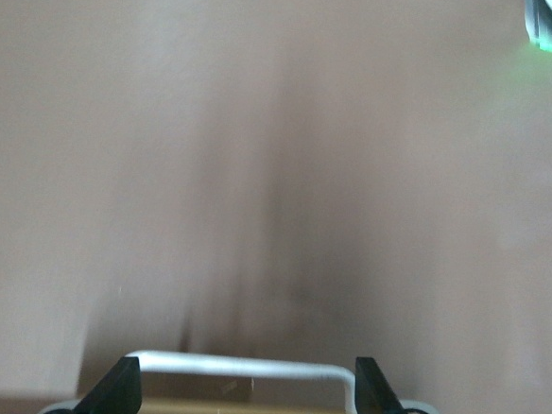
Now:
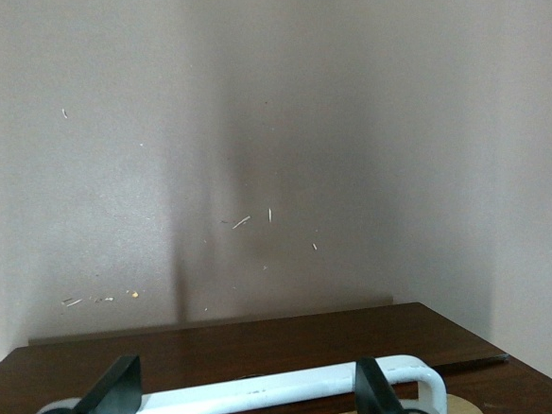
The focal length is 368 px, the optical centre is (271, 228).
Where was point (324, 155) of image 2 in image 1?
[300, 342]
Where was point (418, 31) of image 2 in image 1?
[375, 261]
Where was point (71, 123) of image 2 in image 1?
[124, 299]
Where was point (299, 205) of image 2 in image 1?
[277, 380]
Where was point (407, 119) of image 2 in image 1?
[366, 322]
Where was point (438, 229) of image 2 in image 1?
hidden
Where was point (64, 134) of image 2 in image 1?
[118, 307]
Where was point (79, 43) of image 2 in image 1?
[144, 249]
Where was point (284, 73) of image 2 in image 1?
[277, 280]
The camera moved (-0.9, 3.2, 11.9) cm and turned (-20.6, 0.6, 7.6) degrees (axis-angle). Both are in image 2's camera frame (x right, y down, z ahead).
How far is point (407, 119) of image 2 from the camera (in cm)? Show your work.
Same point in image 1: (366, 322)
Lens distortion: small
With the camera's turn undone = (366, 322) rotated by (20.6, -0.6, -7.6) degrees = (363, 175)
Shift in y = 175 − 119 = 56 px
Pixels from centre = 175 − 228 = -53 px
Depth = (focal length × move down − pixels from centre × move ahead) ÷ shift = (368 × 3.2 − (-53) × 11.9) ÷ 56 = (1177.6 − (-630.7)) ÷ 56 = 1808.3 ÷ 56 = 32.3 cm
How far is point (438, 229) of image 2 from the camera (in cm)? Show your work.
Same point in image 1: hidden, so can't triangulate
Depth by eye ≈ 33.3 cm
